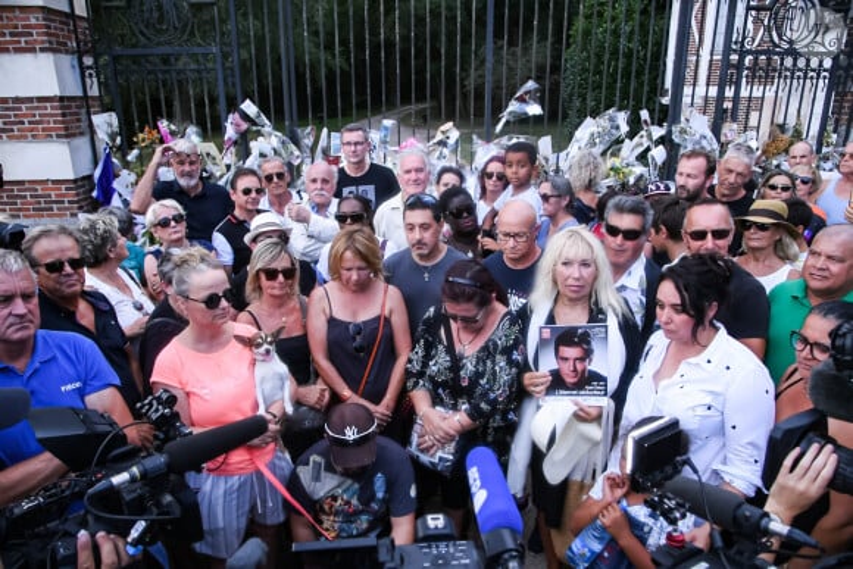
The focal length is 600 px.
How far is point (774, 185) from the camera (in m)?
4.363
